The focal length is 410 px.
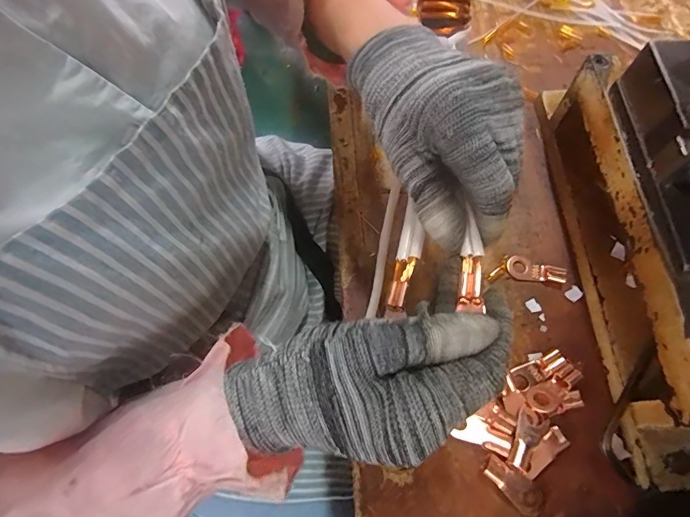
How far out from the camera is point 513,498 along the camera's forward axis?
24.5cm

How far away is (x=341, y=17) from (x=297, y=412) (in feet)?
0.762

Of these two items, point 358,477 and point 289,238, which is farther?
point 289,238

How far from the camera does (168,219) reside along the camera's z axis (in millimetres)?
215

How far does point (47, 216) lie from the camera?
16.2 cm

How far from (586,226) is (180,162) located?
0.278 metres

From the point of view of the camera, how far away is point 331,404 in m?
0.164

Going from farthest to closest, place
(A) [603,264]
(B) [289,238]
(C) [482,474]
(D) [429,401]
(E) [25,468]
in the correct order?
(B) [289,238] → (A) [603,264] → (C) [482,474] → (E) [25,468] → (D) [429,401]

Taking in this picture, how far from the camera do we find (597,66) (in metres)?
0.266

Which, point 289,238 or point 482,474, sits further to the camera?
point 289,238

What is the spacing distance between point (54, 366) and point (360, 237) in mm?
197

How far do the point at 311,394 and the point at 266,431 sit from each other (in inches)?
1.18

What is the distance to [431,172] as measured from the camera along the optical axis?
204 mm

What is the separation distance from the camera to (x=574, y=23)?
1.279 feet

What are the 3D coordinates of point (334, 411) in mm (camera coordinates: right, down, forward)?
(-4, 60, 163)

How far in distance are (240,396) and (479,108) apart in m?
0.164

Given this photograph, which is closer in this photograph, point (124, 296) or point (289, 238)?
point (124, 296)

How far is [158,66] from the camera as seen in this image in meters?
0.190

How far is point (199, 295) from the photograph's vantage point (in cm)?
27.5

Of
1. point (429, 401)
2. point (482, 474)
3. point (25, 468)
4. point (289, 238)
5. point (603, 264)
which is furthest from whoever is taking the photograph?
point (289, 238)

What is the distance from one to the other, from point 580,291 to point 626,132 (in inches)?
4.44

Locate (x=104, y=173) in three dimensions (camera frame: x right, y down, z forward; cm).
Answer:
(-9.8, -3.5, 17.2)

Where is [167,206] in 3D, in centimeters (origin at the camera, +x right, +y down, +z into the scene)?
(-8.9, -2.7, 21.1)
